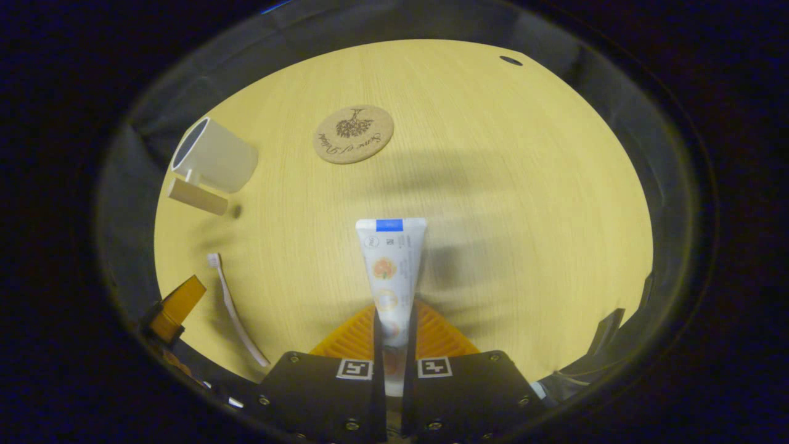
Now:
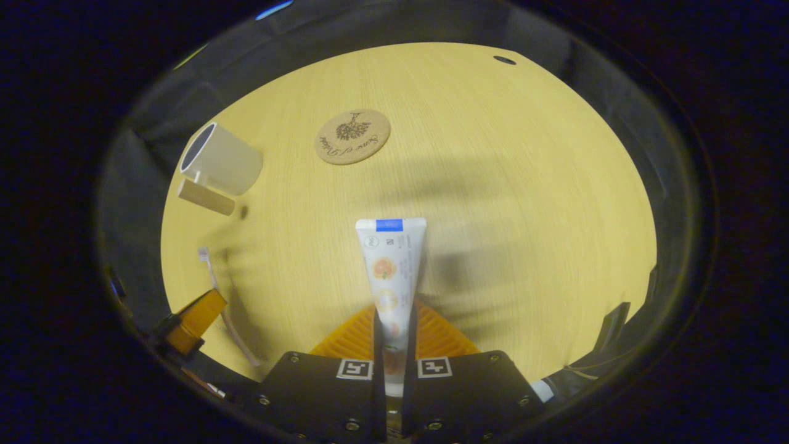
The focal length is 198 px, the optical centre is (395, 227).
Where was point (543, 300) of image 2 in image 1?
[542, 304]
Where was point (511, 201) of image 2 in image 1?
[515, 206]
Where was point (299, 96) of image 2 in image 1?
[298, 90]
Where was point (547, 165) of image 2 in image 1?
[551, 169]
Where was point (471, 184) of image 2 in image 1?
[475, 187]
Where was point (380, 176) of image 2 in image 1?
[382, 176]
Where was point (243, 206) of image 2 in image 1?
[236, 205]
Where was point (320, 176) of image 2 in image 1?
[318, 174]
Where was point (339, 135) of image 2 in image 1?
[339, 133]
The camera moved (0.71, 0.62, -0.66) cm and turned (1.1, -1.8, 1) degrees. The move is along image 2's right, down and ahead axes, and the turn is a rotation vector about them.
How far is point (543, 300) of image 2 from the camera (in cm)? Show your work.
In image 1: (542, 304)
Lens distortion: too large to triangulate
Depth ≈ 14.3 cm
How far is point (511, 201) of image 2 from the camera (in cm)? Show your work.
In image 1: (515, 206)
Lens distortion: too large to triangulate
Depth ≈ 16.8 cm
